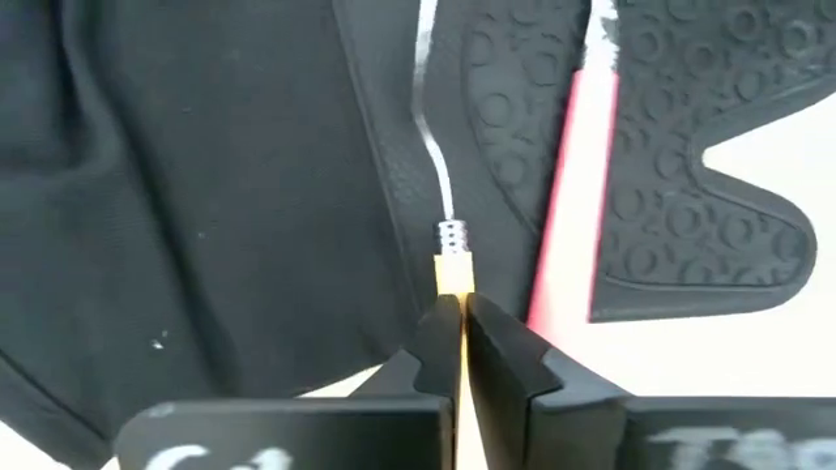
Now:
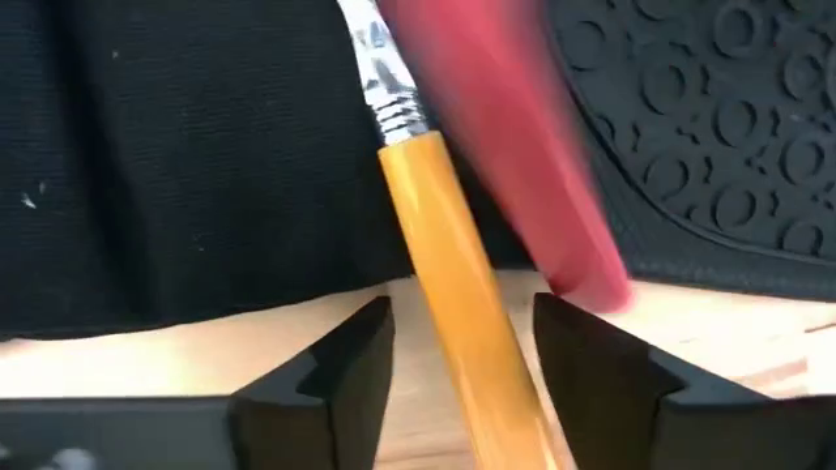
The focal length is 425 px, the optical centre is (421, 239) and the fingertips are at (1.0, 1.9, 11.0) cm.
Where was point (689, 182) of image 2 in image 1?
[603, 250]
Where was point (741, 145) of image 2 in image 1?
[637, 218]
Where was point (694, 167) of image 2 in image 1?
[604, 240]
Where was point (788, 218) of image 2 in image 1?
[683, 262]
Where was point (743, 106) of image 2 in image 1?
[633, 192]
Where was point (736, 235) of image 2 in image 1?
[648, 281]
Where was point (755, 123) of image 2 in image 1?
[643, 202]
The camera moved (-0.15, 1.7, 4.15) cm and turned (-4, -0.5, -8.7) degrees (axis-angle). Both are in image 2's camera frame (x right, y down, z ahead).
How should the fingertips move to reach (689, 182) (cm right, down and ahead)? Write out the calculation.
Same point in image 1: (603, 250)
Lens distortion: small
Corrected for the turn = (603, 250) rotated by (4, 0.5, 8.7) degrees = (606, 248)
Parallax in x = 606 - 689 = -83 px
Pixels from centre = 606 - 421 = 185 px
Depth = (focal length · move right - pixels from centre · move ahead) / parallax = (425 · (-0.15) - 185 · 4.15) / (-83) = (-63.75 - 767.75) / (-83) = -831.5 / (-83) = 10.0 cm
Right of the camera = (x - centre x) · depth / focal length = (689 - 421) · 10.0 / 425 = 6.3 cm
Down from the camera = (y - centre y) · depth / focal length = (182 - 239) · 10.0 / 425 = -1.3 cm
From the fingertips = (right, down, depth) - fingertips = (6.3, -1.3, 10.0) - (1.0, 1.9, 11.0) = (5.3, -3.2, -1.0) cm
Would closing now pinch that exact spot? no
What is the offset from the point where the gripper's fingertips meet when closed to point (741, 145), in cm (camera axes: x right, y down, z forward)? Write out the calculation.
Same point in image 1: (637, 218)
Lens distortion: small
Corrected for the turn = (637, 218) rotated by (4, 0.5, 8.7) degrees = (645, 222)
Parallax in x = 645 - 741 = -96 px
Pixels from centre = 645 - 421 = 224 px
Depth = (focal length · move right - pixels from centre · move ahead) / parallax = (425 · (-0.15) - 224 · 4.15) / (-96) = (-63.75 - 929.6) / (-96) = -993.35 / (-96) = 10.3 cm
Right of the camera = (x - centre x) · depth / focal length = (741 - 421) · 10.3 / 425 = 7.8 cm
Down from the camera = (y - centre y) · depth / focal length = (145 - 239) · 10.3 / 425 = -2.3 cm
From the fingertips = (right, down, depth) - fingertips = (7.8, -2.3, 10.3) - (1.0, 1.9, 11.0) = (6.8, -4.2, -0.7) cm
Would closing now pinch that exact spot? no
